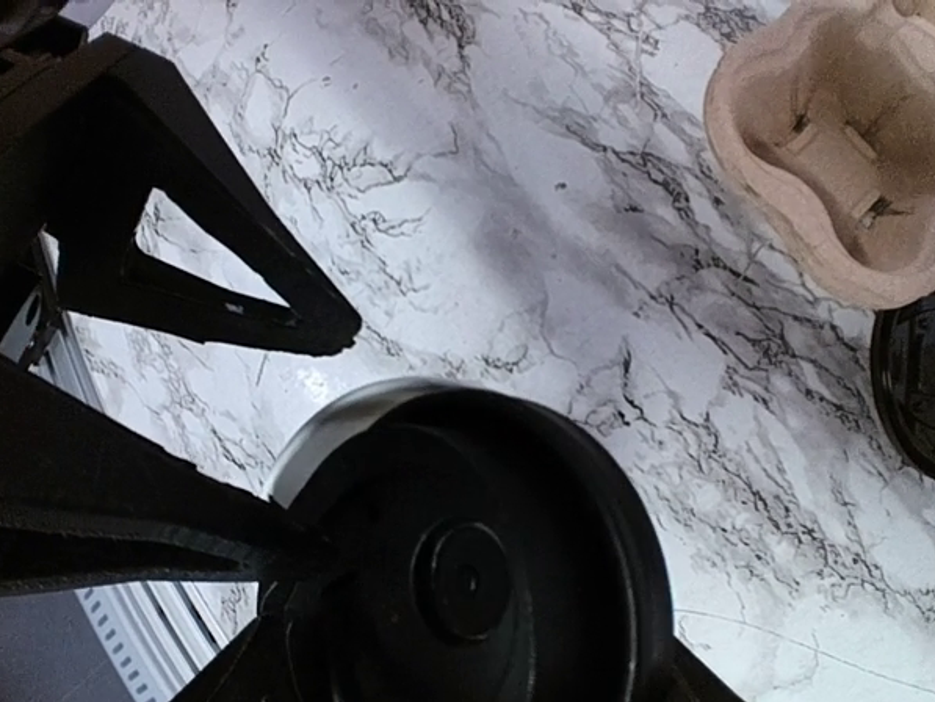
The black lid located at (915, 337) would fall on which page of a book spread, left or right, if the image is printed mirrored?
Answer:
Left.
Assuming x increases rightward, does the brown pulp cup carrier located at (830, 121) have a larger x-coordinate than the image's centre pixel?
Answer:
Yes.
If someone accidentally deleted half the image and the black lid located at (915, 337) survived, which half went, right or left?
Answer:
Left.
